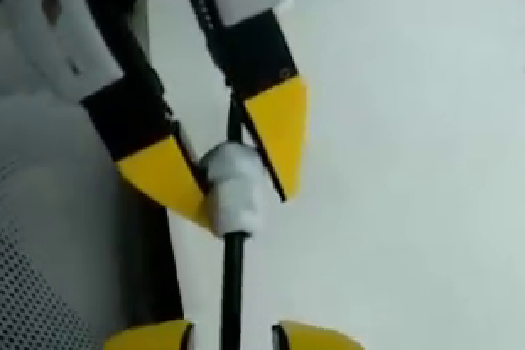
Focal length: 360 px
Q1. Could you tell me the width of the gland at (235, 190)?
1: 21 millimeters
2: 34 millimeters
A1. 1

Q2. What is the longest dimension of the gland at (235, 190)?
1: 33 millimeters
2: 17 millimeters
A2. 1

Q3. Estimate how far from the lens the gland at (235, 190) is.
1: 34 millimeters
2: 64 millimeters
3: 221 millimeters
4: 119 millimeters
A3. 4

